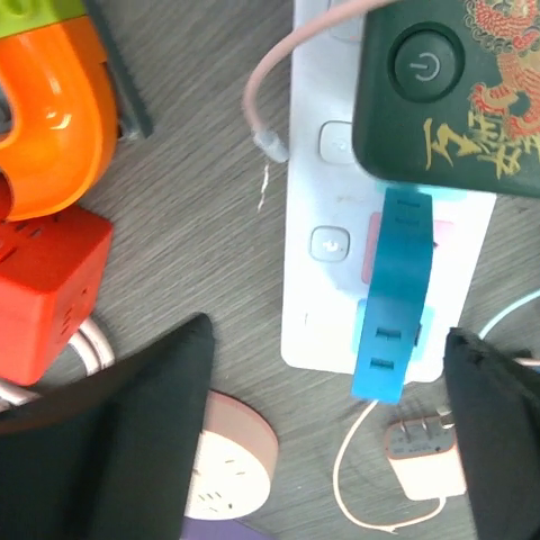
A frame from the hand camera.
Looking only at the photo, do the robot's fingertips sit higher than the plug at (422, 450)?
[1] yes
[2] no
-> [1] yes
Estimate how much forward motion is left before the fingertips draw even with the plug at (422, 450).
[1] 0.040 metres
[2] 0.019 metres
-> [2] 0.019 metres
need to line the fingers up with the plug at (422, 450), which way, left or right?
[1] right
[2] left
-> [1] right
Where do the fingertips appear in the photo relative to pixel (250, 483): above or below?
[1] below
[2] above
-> [2] above
